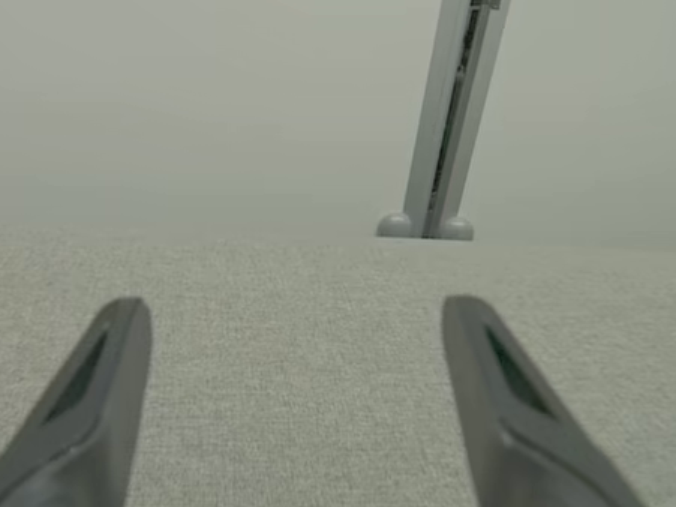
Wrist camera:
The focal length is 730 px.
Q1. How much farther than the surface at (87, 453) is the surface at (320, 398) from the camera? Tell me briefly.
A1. My estimate is 234 mm.

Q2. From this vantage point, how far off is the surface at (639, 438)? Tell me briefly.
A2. 309 mm, roughly.

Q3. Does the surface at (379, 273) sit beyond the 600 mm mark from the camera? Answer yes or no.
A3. no

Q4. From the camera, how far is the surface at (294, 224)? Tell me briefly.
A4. I'd say 840 mm.

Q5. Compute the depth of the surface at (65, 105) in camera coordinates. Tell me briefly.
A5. Depth: 751 mm.

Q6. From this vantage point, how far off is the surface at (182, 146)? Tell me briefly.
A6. I'd estimate 788 mm.

